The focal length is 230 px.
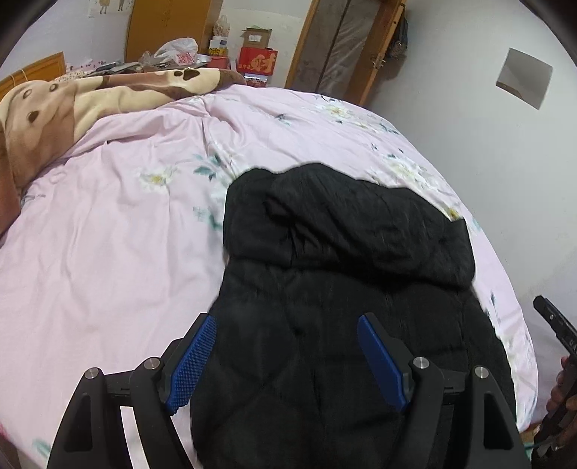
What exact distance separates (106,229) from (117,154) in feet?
0.789

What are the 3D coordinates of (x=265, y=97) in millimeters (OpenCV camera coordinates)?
(-98, -594, 867)

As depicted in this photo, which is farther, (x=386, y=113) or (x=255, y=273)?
(x=386, y=113)

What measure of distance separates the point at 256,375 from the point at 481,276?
1.753 feet

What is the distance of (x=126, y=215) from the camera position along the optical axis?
328 mm

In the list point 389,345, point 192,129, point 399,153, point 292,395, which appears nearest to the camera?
point 389,345

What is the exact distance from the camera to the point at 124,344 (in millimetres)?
196

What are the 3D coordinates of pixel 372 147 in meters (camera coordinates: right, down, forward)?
(0.290, -0.307, 0.725)

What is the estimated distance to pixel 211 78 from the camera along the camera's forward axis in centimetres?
79.0

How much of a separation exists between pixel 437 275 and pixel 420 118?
1860mm

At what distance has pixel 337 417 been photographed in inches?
7.06

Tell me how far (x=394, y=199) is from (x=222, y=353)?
342 millimetres

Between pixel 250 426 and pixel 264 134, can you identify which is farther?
pixel 264 134

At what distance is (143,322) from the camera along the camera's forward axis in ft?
0.740

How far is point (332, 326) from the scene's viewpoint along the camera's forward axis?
0.244 m

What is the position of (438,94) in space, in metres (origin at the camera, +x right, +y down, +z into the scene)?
(1.197, -1.161, 1.312)

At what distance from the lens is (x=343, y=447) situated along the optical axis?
15.5cm

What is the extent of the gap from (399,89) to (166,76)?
7.036 feet

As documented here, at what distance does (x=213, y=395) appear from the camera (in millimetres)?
165

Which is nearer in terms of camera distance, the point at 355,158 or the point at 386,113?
the point at 355,158

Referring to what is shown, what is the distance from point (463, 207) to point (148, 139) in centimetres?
91.0

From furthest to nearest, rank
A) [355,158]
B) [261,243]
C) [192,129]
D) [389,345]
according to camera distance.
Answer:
[355,158] → [192,129] → [261,243] → [389,345]

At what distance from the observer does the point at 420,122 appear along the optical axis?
156.9 cm
